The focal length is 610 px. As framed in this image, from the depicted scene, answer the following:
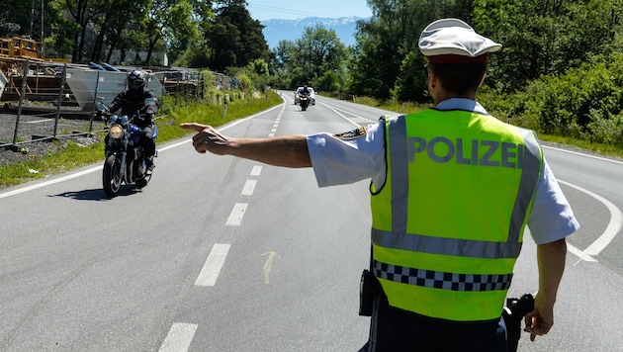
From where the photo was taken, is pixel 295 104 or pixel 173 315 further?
pixel 295 104

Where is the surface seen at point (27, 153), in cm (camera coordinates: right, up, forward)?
(-525, 41, 1123)

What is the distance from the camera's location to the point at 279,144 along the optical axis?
203 centimetres

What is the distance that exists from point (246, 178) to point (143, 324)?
653 cm

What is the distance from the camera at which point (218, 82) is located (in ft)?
123

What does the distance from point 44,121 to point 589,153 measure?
1630cm

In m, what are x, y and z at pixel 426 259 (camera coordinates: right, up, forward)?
(0.36, -0.26, 1.90)

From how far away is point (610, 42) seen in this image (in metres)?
36.8

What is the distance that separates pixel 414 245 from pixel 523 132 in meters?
0.55

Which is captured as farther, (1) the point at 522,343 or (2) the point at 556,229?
(1) the point at 522,343

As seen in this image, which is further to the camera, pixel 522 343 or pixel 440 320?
pixel 522 343

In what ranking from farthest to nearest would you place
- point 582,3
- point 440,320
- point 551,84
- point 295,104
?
1. point 295,104
2. point 582,3
3. point 551,84
4. point 440,320

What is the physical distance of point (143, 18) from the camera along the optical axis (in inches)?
2219

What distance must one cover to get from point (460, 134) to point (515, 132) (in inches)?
8.6

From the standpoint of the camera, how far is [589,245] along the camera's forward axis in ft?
21.9

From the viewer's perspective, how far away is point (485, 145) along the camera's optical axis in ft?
6.25

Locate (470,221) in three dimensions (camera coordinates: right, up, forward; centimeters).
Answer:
(49, -14, 189)

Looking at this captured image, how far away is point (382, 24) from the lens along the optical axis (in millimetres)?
79250

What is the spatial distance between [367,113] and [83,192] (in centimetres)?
3578

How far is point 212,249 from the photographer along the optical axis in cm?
580

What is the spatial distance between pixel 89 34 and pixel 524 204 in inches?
3098

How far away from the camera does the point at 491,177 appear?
1897 millimetres

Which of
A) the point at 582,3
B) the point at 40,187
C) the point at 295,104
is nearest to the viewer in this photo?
the point at 40,187
